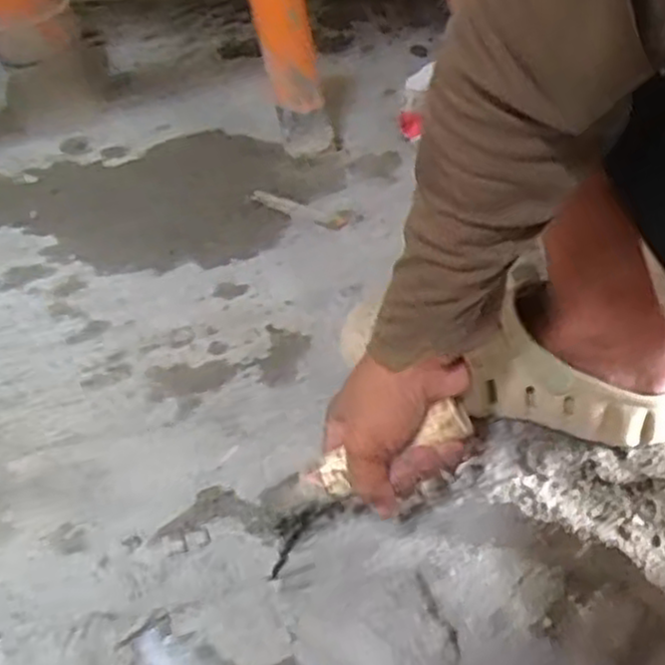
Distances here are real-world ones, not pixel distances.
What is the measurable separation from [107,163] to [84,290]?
0.746ft

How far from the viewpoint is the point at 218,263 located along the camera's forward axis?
2.775ft

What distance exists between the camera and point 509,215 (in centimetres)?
39.5

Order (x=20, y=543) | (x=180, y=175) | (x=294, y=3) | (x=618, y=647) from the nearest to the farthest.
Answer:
(x=618, y=647) < (x=20, y=543) < (x=294, y=3) < (x=180, y=175)

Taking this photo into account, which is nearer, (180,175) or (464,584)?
(464,584)

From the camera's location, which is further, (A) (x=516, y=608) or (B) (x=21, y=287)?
(B) (x=21, y=287)

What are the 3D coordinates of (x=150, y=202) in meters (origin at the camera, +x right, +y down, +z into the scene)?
(-0.200, -0.149, 0.928)

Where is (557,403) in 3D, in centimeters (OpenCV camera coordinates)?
(17.8, 5.6, 58.8)

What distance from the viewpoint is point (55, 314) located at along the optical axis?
2.662ft

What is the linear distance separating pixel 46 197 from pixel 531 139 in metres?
0.716

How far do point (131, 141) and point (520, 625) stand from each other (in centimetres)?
76.5

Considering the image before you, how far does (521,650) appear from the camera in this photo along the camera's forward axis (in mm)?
489

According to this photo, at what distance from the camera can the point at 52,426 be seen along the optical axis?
0.718m

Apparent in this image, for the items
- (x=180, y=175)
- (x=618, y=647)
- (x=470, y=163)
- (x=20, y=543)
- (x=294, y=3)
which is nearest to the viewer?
(x=470, y=163)

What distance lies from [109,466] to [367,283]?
29.0 centimetres

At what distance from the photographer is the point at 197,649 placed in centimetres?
48.5

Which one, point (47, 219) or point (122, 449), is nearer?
point (122, 449)

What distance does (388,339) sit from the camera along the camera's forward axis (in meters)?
0.456

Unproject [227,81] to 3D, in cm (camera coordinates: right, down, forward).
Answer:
(-13.9, -35.3, 111.4)

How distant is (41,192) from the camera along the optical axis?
3.134 feet

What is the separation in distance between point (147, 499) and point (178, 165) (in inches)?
19.10

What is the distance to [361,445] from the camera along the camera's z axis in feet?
1.555

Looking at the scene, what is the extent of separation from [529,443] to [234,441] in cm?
24.0
